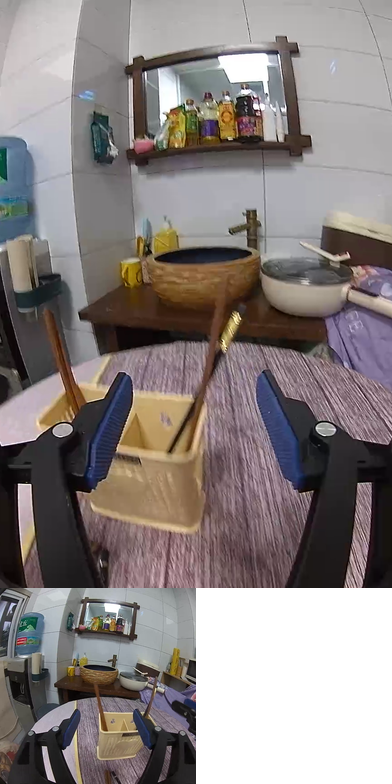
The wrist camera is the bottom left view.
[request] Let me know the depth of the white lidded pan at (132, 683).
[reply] 29.4 inches
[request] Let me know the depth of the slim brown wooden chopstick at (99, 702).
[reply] 8.8 inches
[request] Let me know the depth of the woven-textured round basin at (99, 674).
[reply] 30.3 inches
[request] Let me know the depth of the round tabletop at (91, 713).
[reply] 18.2 inches
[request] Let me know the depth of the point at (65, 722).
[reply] 3.5 inches
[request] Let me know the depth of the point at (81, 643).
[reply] 43.2 inches
